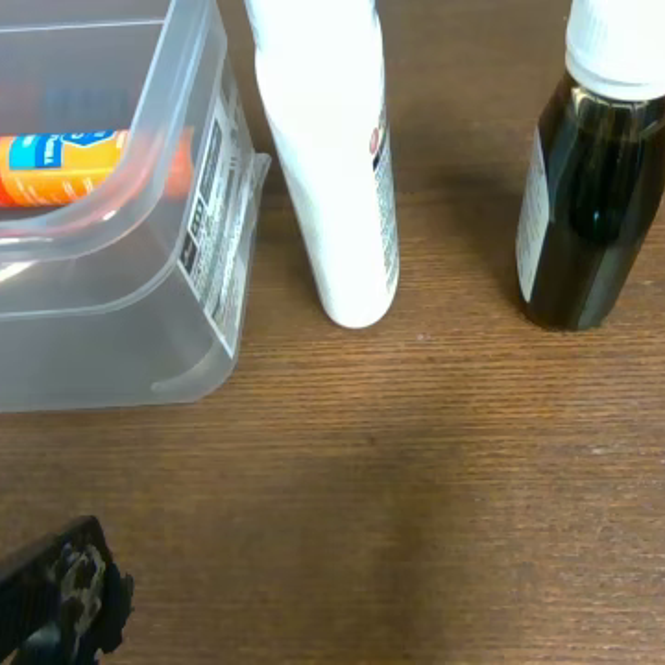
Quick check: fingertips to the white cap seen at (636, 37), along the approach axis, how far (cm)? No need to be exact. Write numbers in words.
Seven centimetres

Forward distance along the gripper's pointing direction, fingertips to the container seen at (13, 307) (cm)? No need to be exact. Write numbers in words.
Six centimetres

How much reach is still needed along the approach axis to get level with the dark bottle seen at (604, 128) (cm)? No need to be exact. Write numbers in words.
Eight centimetres

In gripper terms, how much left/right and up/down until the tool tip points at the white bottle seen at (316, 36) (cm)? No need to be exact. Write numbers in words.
Left by two centimetres and up by eight centimetres

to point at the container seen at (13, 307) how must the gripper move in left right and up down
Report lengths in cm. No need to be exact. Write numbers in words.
Left by nine centimetres and up by two centimetres

